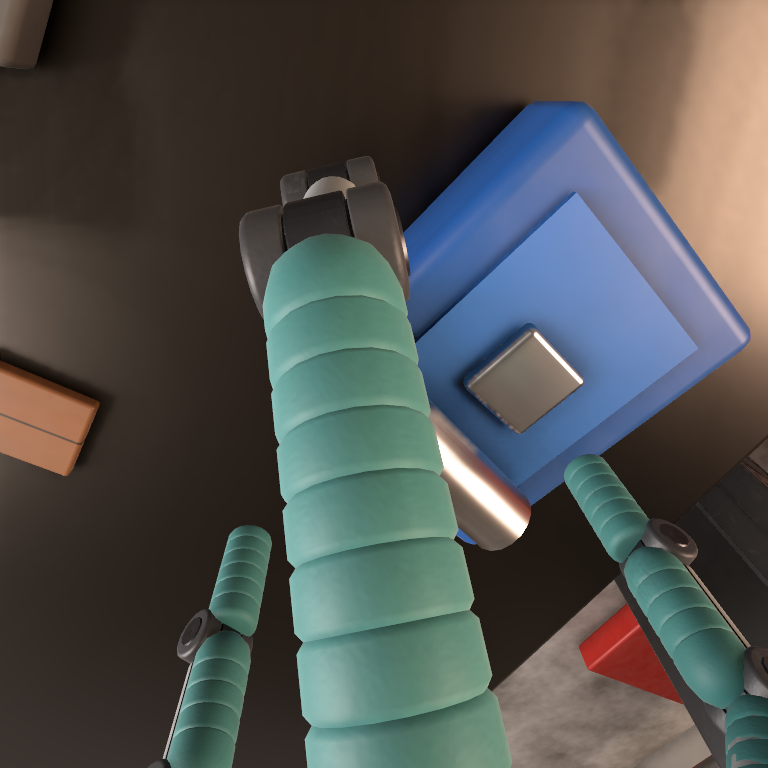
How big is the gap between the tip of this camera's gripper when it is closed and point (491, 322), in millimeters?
58

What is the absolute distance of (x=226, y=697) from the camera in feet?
0.454

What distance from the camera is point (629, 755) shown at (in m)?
1.880

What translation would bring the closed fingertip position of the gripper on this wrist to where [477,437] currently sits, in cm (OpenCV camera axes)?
(3.6, 1.0, 5.1)

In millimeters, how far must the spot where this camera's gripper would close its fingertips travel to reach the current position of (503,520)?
70

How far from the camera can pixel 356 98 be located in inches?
8.41

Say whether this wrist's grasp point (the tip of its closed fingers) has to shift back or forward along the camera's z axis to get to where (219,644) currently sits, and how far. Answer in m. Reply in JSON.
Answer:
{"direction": "back", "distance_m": 0.026}

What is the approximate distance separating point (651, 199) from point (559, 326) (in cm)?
5.4

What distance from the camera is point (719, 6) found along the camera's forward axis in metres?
0.207

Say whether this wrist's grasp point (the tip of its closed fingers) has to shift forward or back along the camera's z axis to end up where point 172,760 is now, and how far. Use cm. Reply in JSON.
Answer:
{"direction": "back", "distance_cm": 5.0}

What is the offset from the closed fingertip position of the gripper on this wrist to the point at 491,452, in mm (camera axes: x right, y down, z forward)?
(43, 17, 55)

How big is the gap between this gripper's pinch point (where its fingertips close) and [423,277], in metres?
0.057

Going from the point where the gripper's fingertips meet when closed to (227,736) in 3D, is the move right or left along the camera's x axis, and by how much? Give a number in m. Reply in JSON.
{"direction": "left", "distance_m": 0.043}

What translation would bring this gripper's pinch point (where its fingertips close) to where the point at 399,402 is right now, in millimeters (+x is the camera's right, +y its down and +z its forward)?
(-3, -12, -127)

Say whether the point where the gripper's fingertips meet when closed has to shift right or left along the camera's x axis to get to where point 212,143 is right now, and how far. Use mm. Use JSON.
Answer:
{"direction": "left", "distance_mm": 75}

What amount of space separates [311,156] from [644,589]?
199 millimetres

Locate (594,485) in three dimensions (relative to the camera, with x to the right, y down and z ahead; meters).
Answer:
(0.069, 0.033, 0.172)

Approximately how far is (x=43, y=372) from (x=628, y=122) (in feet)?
0.970

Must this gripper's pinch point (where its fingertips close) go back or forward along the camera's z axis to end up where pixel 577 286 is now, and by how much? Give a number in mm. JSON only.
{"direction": "forward", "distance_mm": 21}

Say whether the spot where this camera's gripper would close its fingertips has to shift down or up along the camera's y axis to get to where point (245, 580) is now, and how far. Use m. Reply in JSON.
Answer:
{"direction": "down", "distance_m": 0.050}
